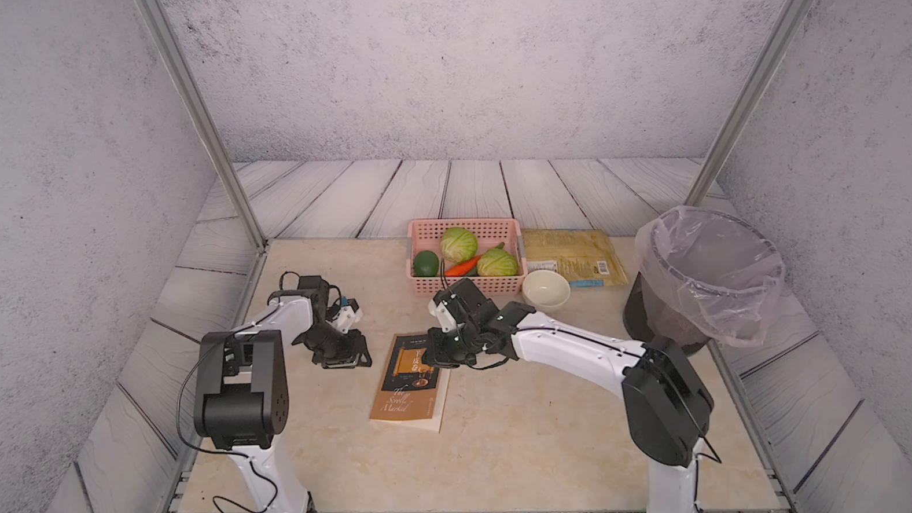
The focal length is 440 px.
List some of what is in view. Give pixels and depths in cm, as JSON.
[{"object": "dark green avocado", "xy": [425, 263], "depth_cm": 112.6}, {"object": "black bin with pink bag", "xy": [702, 272], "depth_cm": 95.8}, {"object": "yellow noodle packet", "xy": [588, 257], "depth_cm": 116.3}]
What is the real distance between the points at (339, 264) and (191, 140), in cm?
44.8
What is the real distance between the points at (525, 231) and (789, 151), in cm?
59.6
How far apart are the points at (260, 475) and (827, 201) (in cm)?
101.2
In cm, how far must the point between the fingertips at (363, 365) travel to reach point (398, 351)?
8.5
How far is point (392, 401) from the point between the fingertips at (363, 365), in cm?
10.4
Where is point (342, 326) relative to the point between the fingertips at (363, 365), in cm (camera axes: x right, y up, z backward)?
-3.2, 9.2, 6.0
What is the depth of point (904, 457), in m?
0.648
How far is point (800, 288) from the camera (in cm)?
83.6
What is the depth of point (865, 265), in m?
0.700
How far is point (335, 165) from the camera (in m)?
1.094
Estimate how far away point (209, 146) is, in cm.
101.1
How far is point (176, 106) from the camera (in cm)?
92.0
